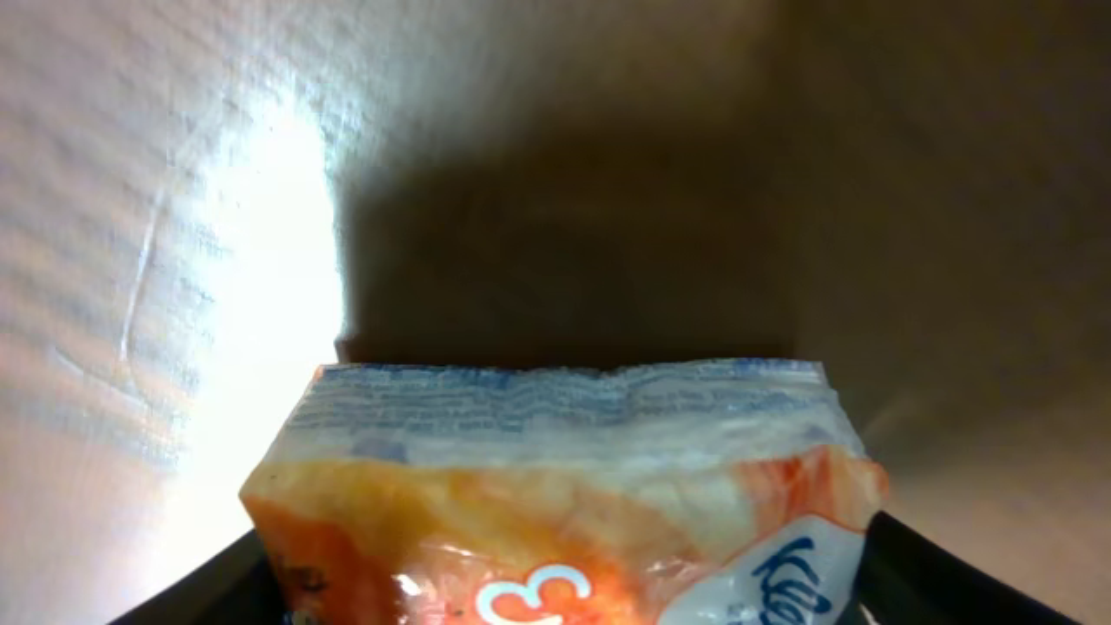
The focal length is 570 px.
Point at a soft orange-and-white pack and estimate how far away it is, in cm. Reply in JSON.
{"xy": [556, 469], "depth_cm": 6.3}
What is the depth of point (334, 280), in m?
0.08
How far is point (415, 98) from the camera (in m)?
0.07
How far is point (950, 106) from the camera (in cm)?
6.4
